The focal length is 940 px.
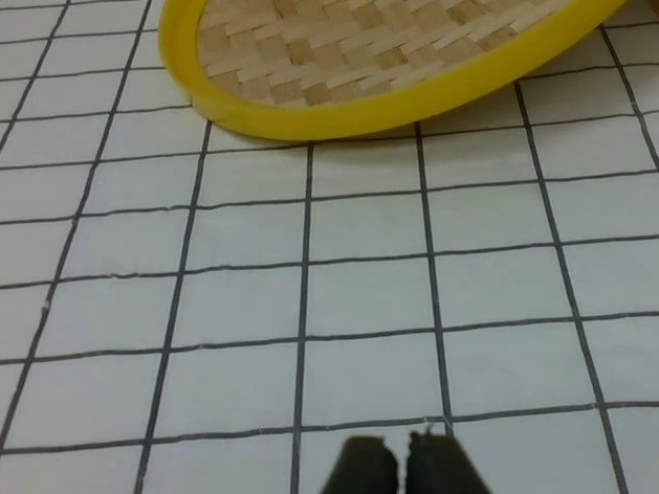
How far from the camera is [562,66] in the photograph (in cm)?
43.1

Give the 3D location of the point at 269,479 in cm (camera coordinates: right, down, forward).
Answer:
(-1.7, 6.8, 27.4)

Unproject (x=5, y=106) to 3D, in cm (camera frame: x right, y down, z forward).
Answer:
(-15.0, -6.5, 45.1)

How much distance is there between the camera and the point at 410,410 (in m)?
0.29

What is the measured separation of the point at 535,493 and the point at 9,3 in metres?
0.41

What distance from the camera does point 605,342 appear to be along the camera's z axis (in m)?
0.30

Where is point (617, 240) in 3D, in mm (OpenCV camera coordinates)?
(104, -2, 338)

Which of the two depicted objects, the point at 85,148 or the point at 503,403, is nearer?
the point at 503,403

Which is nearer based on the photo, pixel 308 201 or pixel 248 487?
pixel 248 487

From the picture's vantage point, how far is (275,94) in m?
0.41

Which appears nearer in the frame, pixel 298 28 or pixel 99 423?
pixel 99 423

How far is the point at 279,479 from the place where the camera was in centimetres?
27.4

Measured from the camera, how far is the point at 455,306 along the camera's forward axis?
1.053 feet

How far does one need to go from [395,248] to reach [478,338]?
5.5 cm

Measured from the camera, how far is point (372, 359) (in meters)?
0.30

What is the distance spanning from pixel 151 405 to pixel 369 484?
212mm

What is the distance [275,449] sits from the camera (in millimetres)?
282

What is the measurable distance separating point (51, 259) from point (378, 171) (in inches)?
5.15

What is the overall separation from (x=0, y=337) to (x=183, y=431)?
0.08m

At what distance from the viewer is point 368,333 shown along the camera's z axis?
1.032 feet

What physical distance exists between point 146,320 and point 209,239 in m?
0.05
